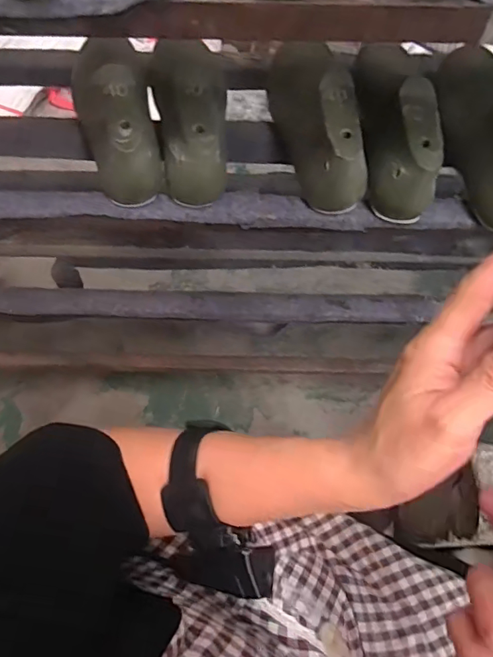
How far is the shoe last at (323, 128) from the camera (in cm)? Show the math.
Edge pixels: (299, 43), (337, 214)
Real size ≈ 18.6 cm
Size in the image = √((337 − 299)² + (214 − 43)²) = 175 px
Focal length ≈ 500 px
Depth = focal length × real size ÷ size in the image = 500 × 18.6 ÷ 175 = 53.1 cm
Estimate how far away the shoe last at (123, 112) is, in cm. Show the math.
Edge pixels: (103, 38), (130, 207)
Real size ≈ 18.2 cm
Size in the image = √((130 − 103)² + (207 − 38)²) = 171 px
Depth = focal length × real size ÷ size in the image = 500 × 18.2 ÷ 171 = 53.2 cm
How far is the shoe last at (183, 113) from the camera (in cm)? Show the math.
Edge pixels: (188, 41), (187, 206)
Real size ≈ 17.8 cm
Size in the image = √((188 − 187)² + (206 − 41)²) = 165 px
Depth = focal length × real size ÷ size in the image = 500 × 17.8 ÷ 165 = 53.9 cm
